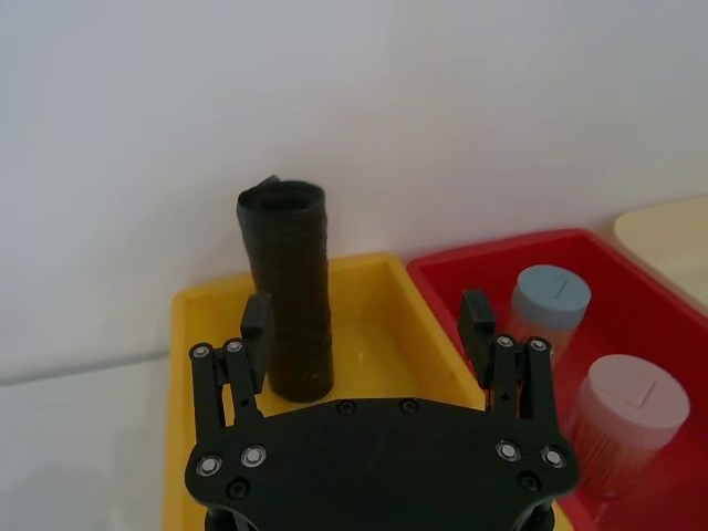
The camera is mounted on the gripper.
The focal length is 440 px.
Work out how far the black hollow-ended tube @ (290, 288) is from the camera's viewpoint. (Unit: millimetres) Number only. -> 262
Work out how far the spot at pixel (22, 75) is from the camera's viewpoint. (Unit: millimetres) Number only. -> 239
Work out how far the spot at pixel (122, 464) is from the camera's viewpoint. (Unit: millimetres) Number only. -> 309
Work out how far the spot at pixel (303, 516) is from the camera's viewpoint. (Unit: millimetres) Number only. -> 92
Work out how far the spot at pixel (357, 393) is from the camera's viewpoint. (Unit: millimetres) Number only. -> 347
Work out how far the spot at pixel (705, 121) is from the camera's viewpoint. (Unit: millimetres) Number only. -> 390
